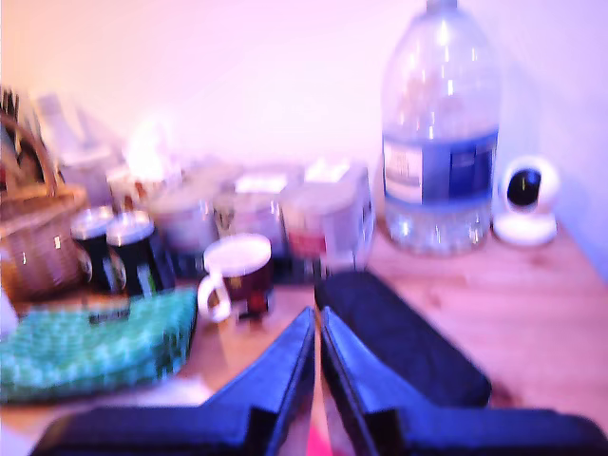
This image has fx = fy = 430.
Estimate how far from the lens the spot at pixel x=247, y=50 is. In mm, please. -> 666
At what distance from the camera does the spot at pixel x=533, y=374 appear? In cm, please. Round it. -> 40
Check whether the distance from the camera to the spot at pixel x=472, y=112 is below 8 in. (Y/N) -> N
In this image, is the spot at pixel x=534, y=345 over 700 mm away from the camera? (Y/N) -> N
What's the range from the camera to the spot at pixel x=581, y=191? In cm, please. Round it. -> 64
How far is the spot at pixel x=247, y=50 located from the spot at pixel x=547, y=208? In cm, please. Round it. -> 49
